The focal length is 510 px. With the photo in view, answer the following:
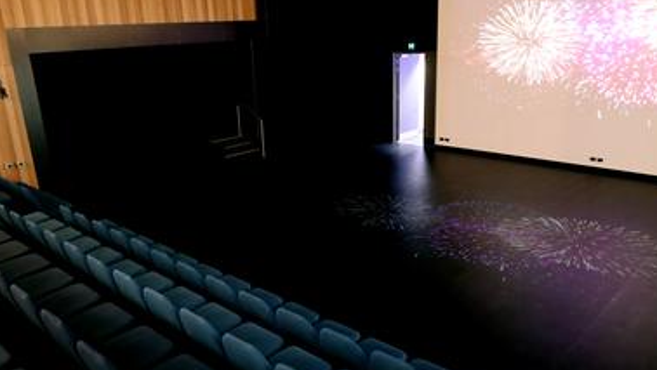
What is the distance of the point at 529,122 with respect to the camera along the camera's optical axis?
7.25m

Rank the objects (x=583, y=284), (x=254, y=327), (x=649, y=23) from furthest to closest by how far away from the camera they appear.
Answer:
(x=649, y=23) → (x=583, y=284) → (x=254, y=327)

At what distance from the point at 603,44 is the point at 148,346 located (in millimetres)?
6277

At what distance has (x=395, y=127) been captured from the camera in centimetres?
905

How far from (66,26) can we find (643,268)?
6.95m

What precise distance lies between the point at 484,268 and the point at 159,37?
215 inches

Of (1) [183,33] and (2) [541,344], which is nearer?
(2) [541,344]

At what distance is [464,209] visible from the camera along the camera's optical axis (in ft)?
19.3

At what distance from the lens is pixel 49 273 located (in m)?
3.52

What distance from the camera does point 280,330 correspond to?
10.8 ft

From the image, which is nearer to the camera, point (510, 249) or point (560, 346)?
point (560, 346)

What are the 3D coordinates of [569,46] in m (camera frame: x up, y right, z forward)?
(1.86, 3.23, 6.55)

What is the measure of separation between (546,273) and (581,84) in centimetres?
342

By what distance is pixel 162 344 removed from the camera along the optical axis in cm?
282

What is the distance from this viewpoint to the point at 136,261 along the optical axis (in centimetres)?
417

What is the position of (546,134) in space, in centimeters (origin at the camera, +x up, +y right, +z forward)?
(73, 315, 712)

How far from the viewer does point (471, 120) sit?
7.87 m

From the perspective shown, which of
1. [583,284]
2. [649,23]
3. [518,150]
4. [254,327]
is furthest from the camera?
[518,150]

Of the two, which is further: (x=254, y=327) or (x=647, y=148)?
(x=647, y=148)

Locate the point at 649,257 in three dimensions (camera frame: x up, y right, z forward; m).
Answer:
(-0.67, 2.98, 4.59)

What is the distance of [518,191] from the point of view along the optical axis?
6.35 metres

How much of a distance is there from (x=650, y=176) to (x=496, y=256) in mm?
3219

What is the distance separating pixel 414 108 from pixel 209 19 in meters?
3.94
